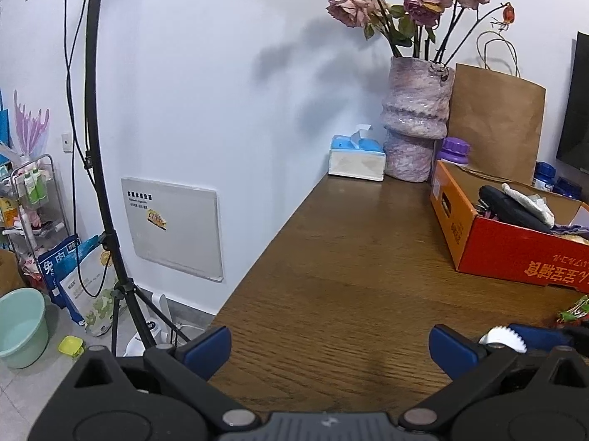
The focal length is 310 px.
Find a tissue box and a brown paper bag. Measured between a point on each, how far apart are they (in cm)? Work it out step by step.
Tissue box: at (361, 158), depth ≈ 53.8 cm
Brown paper bag: at (495, 109), depth ≈ 50.4 cm
Gap across the image ≈ 29.2 cm
Depth gap = 53.8 − 50.4 = 3.4 cm
Total distance = √(gap across the image² + depth gap²) = √(29.2² + 3.4²) = 29.4 cm
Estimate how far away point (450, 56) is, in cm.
52.8
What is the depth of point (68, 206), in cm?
104.3
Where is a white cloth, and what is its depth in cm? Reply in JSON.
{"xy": [541, 209], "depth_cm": 30.0}
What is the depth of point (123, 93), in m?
0.726
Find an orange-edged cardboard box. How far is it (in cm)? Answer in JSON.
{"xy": [491, 248], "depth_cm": 30.4}
